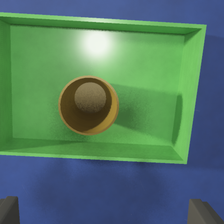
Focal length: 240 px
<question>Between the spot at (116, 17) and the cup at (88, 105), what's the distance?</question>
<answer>Close to 0.151 m.</answer>
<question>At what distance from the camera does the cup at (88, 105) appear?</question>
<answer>The camera is 0.404 m from the cup at (88, 105).</answer>
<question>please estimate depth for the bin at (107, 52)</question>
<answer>Depth: 0.392 m.</answer>
